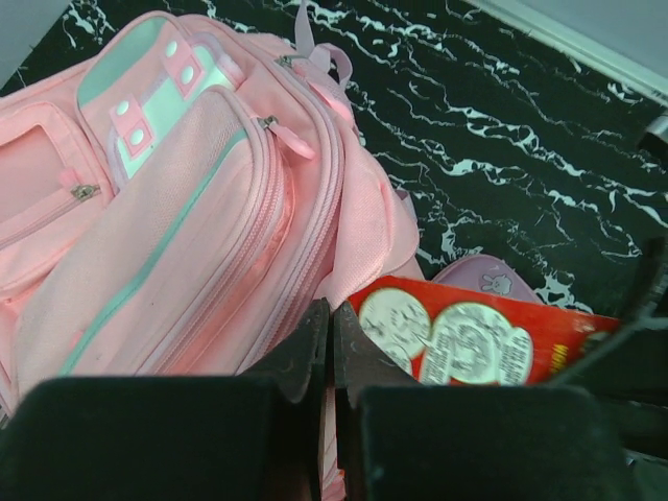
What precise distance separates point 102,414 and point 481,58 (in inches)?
19.80

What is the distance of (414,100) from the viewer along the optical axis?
435 mm

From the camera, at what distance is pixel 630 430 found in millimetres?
184

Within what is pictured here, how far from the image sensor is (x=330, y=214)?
151 millimetres

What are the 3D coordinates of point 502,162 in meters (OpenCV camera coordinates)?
(0.175, -0.097, 0.425)

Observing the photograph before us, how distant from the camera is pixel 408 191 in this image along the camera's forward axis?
419mm

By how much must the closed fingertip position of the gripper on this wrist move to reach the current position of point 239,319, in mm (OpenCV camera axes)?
(-36, 7, 13)

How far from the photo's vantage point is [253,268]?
16.0cm

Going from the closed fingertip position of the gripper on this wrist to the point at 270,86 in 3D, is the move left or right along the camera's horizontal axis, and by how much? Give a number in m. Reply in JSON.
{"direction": "left", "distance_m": 0.028}

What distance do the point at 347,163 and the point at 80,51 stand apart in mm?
443

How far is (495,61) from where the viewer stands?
443 millimetres

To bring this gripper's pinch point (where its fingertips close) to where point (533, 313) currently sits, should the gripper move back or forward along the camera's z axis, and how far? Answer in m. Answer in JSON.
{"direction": "forward", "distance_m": 0.061}

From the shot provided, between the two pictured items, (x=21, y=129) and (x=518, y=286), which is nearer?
(x=21, y=129)

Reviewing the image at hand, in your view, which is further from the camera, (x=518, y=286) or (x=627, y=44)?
(x=627, y=44)

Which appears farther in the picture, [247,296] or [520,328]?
[520,328]

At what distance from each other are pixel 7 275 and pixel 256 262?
0.215 meters

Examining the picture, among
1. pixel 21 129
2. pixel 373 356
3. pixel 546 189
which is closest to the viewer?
pixel 373 356

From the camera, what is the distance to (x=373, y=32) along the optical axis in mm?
448

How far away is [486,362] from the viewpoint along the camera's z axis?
21.6 cm

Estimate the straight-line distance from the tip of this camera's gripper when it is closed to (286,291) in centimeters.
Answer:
1.7

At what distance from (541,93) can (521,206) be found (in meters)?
0.131

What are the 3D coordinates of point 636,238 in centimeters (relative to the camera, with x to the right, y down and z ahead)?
(30.9, -1.6, 41.3)

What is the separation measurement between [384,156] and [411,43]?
13.6 centimetres

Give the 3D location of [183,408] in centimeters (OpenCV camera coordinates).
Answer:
(-1.2, 1.3, 3.3)

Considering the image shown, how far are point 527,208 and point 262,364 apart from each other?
40.2cm

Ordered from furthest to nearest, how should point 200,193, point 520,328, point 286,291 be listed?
point 520,328 > point 200,193 > point 286,291

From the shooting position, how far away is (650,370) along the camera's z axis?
0.179 metres
